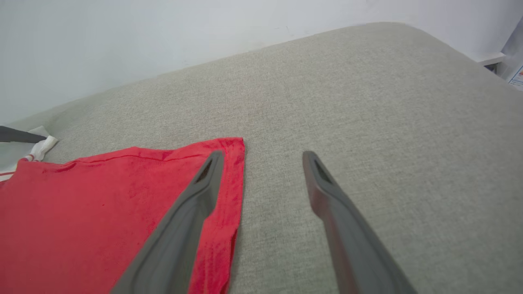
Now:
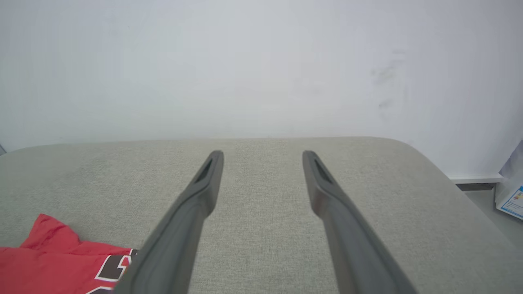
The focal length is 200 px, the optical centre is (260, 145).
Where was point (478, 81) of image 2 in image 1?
out of view
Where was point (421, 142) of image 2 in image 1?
[418, 26]
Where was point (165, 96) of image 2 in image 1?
[90, 36]
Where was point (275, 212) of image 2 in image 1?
[241, 136]
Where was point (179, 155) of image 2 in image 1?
[119, 101]
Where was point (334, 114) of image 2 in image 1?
[309, 9]
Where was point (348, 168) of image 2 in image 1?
[333, 61]
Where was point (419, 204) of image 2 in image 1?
[430, 83]
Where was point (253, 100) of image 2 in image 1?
[202, 13]
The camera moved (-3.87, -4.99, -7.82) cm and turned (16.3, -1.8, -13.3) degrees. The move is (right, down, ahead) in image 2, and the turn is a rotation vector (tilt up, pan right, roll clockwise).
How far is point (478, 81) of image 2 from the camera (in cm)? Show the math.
Same point in image 1: out of view, so can't triangulate
Depth ≈ 52.4 cm
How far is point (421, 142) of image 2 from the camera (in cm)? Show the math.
Same point in image 1: (418, 26)
Lens distortion: too large to triangulate
Depth ≈ 63.1 cm
